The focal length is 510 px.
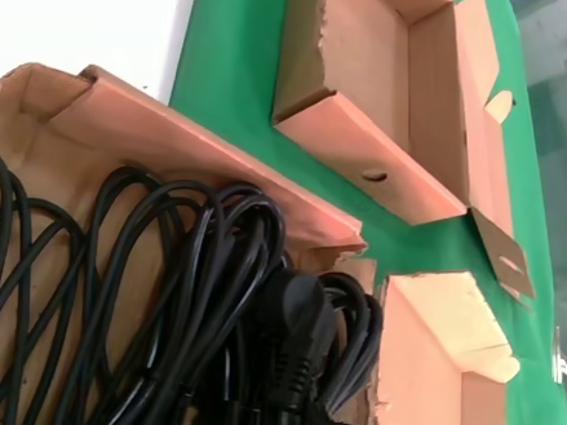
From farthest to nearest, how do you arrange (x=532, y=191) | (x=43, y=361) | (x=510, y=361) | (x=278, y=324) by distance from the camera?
(x=532, y=191) > (x=510, y=361) > (x=278, y=324) > (x=43, y=361)

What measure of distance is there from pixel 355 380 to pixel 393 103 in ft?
0.970

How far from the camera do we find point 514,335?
522 millimetres

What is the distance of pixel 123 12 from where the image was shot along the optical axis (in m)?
0.291

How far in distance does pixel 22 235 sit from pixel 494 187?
0.520 m

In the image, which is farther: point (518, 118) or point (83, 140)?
point (518, 118)

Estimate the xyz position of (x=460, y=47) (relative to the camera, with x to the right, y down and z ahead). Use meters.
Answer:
(0.170, -0.159, 0.501)

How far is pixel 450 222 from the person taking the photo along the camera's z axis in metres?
0.481

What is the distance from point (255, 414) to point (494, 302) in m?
0.361

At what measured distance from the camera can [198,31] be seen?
1.047 feet

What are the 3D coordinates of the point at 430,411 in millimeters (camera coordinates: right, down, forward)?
(106, 144, 362)

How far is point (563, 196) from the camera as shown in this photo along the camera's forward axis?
310.7 centimetres

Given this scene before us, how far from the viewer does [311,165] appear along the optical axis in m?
0.361

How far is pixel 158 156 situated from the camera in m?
0.238

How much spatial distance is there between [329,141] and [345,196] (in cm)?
5.2

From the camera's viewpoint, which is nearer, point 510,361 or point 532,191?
point 510,361

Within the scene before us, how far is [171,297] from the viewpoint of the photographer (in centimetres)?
22.1

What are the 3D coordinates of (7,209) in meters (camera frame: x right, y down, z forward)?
(-0.106, -0.001, 0.189)

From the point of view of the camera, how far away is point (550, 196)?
293.4 centimetres

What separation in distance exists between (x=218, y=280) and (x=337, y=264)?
107mm

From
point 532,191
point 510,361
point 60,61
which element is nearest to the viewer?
point 60,61

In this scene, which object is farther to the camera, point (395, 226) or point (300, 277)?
point (395, 226)

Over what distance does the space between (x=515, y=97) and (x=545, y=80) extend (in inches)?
125.74
